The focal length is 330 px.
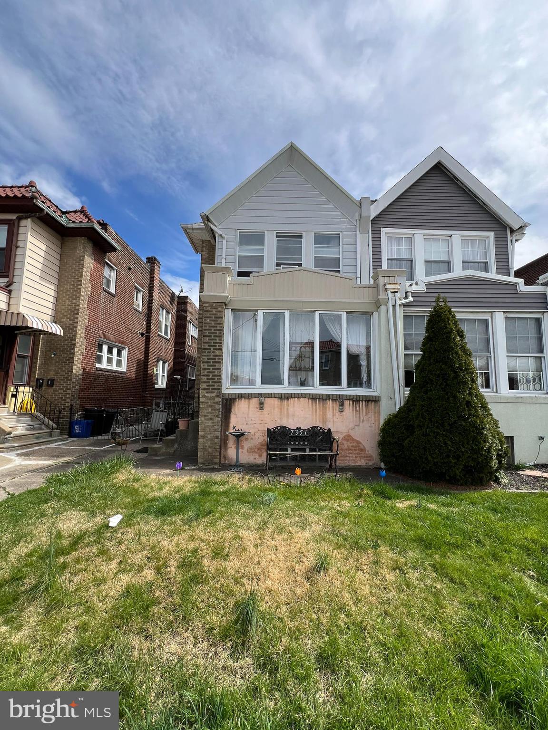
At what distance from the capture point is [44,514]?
4.54 m

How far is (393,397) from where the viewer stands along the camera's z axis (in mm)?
7949

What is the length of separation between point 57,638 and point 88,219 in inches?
565

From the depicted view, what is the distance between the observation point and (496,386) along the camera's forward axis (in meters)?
8.67

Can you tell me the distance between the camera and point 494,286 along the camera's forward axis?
886cm

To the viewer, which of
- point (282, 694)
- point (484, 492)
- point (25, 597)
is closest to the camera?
point (282, 694)

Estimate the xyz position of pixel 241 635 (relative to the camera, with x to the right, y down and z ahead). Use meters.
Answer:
(-0.24, 1.97, 2.39)

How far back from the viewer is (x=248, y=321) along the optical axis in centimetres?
834

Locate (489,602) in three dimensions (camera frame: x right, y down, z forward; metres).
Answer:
(1.83, 2.02, 2.79)

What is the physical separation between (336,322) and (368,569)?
6.05 meters

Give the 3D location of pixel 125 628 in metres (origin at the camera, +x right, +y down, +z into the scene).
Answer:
(-1.10, 1.96, 2.45)

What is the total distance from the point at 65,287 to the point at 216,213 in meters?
6.70

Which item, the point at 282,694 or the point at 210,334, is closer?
the point at 282,694

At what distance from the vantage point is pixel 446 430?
643cm

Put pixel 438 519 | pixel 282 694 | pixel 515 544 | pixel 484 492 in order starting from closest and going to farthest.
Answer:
pixel 282 694 < pixel 515 544 < pixel 438 519 < pixel 484 492

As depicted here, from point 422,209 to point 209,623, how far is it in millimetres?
12480

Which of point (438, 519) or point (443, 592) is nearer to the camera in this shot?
point (443, 592)

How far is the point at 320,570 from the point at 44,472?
6391 mm

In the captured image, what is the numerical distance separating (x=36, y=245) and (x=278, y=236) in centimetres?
856

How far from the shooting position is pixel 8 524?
13.7ft

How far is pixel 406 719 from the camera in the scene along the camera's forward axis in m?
1.76

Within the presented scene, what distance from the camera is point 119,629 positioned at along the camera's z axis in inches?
96.2

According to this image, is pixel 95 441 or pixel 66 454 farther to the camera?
pixel 95 441
